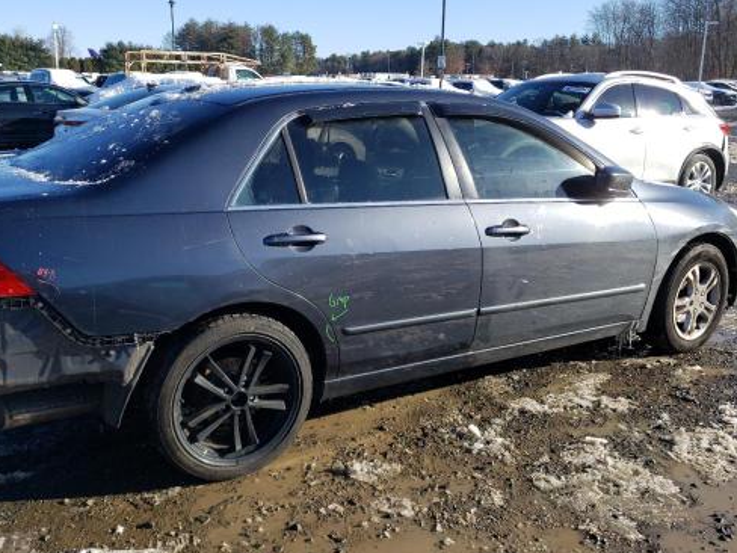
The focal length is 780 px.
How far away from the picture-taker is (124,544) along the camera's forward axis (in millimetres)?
2824

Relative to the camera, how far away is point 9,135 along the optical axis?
1337 centimetres

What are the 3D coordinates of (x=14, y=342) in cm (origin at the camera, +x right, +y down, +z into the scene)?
(-127, 24, 272)

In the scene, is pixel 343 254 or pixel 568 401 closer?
pixel 343 254

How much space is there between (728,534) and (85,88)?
25.5m

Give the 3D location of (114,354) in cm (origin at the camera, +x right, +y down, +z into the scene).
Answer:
(-96, 29, 289)

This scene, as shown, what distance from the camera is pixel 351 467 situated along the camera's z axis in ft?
11.4

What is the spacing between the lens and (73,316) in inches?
110

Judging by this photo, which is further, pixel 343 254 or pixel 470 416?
pixel 470 416

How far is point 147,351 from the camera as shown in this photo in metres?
2.97

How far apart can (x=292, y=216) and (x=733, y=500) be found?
2.19 meters

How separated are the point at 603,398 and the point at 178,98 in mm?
2752

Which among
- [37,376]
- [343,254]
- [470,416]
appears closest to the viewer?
[37,376]

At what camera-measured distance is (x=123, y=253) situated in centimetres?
285

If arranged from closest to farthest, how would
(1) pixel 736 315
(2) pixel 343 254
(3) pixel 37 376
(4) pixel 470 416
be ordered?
(3) pixel 37 376, (2) pixel 343 254, (4) pixel 470 416, (1) pixel 736 315

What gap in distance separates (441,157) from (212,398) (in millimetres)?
1586

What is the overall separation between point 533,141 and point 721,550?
7.05 ft

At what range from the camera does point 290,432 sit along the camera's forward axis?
3398 mm

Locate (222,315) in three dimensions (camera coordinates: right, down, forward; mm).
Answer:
(-591, 156, 3120)

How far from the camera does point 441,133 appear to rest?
3.81 meters

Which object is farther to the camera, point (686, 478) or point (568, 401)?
point (568, 401)

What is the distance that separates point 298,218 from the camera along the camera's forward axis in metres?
3.26

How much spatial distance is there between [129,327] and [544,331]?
2230mm
